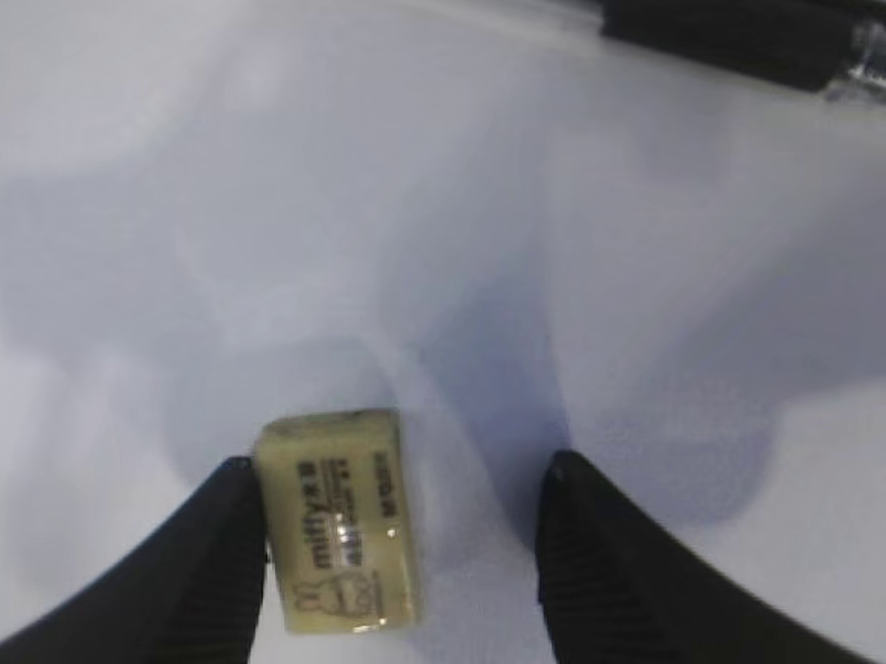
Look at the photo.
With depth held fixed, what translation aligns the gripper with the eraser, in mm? left by 10 / up by 6
